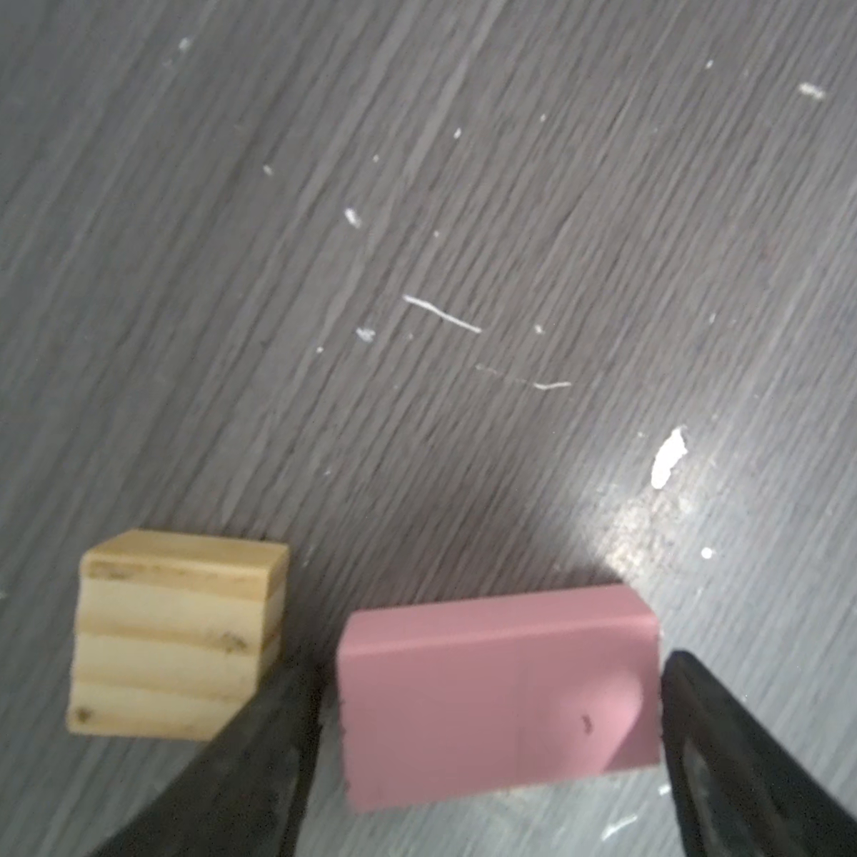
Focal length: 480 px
Prompt: When shrinking the frame from the right edge only, which survives the crop longest, the tan cube at (176, 638) or the pink block at (494, 704)?
Response: the tan cube

Prompt: Starting at the pink block at (494, 704) and applying the offset to the tan cube at (176, 638) twice, on which side of the tan cube at (176, 638) do you land, left or right?
Response: left

